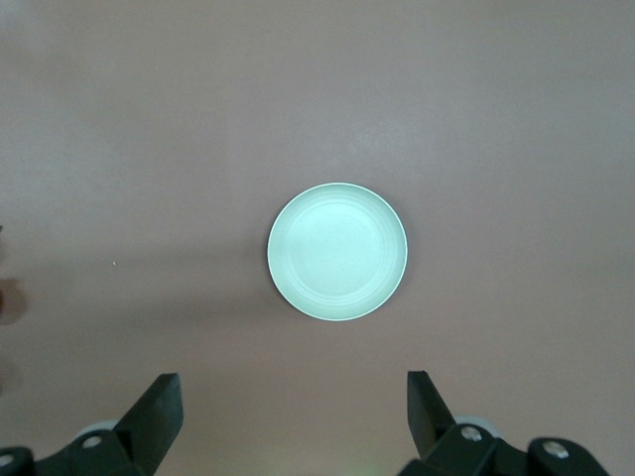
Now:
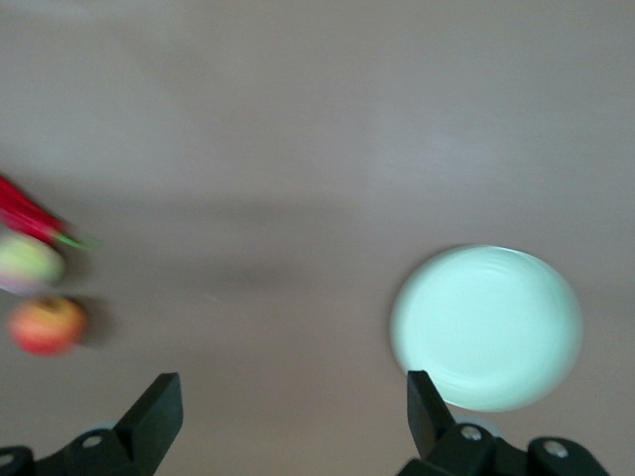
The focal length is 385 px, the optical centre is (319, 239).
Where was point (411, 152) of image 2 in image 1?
[255, 116]
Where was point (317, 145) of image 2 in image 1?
[179, 119]
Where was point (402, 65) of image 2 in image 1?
[236, 47]
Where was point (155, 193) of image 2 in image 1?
[47, 177]
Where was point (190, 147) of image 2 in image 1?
[72, 133]
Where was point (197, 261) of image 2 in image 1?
[93, 230]
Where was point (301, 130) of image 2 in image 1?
[163, 109]
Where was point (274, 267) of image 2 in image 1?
[159, 226]
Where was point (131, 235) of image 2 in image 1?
[31, 216]
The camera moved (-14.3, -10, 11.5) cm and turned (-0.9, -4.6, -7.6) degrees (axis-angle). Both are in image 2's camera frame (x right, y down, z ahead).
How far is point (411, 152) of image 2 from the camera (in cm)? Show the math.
In image 1: (255, 116)
Lens distortion: small
Without the rotation = (255, 116) rotated by (0.9, 4.6, 7.6) degrees = (303, 105)
Disparity in x = 303 − 411 = -108 px
Pixels from centre = 303 − 319 = -16 px
Depth = (focal length × move right − pixels from centre × move ahead) / disparity = (385 × (-14.3) − (-16) × 11.5) / (-108) = (-5505.5 − (-184)) / (-108) = -5321.5 / (-108) = 49.3 cm
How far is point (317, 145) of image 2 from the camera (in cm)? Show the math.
In image 1: (179, 119)
Lens distortion: small
Without the rotation = (179, 119) rotated by (0.9, 4.6, 7.6) degrees = (229, 100)
Disparity in x = 229 − 317 = -88 px
Pixels from centre = 229 − 319 = -90 px
Depth = (focal length × move right − pixels from centre × move ahead) / disparity = (385 × (-14.3) − (-90) × 11.5) / (-88) = (-5505.5 − (-1035)) / (-88) = -4470.5 / (-88) = 50.8 cm
